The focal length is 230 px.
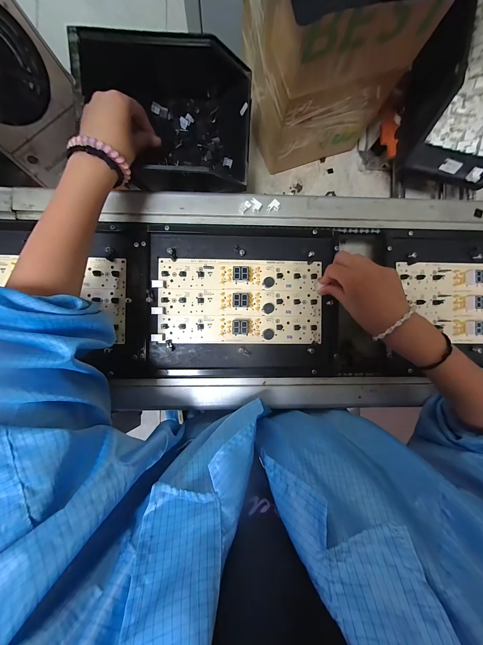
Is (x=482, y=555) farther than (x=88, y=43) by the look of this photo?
No

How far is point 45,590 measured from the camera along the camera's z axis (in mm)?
137

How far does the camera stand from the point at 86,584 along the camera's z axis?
0.157 meters

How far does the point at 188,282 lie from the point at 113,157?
0.171 metres

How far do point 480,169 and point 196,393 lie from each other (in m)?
0.573

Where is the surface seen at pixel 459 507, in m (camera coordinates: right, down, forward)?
(0.191, 0.162, 0.199)

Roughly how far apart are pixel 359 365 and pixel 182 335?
0.324 metres

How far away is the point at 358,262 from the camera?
294 mm

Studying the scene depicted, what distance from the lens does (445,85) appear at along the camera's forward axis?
31.4cm

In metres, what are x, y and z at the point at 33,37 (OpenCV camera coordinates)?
(-0.253, -0.347, 0.277)

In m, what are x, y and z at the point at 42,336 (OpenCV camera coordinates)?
(-0.177, 0.013, 0.201)

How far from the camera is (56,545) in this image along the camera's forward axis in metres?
0.147

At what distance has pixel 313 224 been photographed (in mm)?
359

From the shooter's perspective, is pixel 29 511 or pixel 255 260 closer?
pixel 29 511

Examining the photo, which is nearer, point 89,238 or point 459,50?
point 89,238

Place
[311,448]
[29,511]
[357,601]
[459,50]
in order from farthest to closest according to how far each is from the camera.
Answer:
[459,50] → [311,448] → [29,511] → [357,601]

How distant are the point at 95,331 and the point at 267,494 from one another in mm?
242

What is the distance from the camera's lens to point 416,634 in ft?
0.410

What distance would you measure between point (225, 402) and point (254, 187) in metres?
0.422

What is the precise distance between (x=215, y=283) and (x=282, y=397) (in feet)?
0.679

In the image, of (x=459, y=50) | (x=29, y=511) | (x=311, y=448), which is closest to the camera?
(x=29, y=511)

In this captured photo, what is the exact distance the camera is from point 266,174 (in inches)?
18.45

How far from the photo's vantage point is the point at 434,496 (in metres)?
0.217
